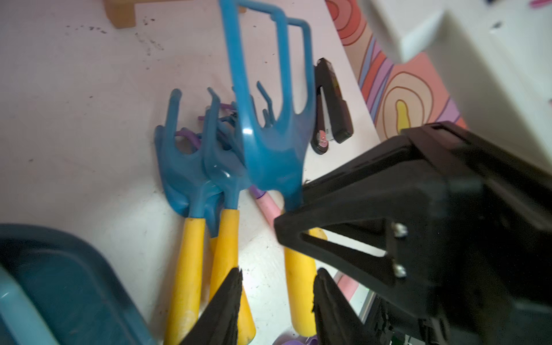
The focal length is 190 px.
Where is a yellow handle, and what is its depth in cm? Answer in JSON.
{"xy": [187, 288], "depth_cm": 15.8}
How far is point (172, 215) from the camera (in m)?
0.18
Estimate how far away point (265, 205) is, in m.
0.24
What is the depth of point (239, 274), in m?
0.09
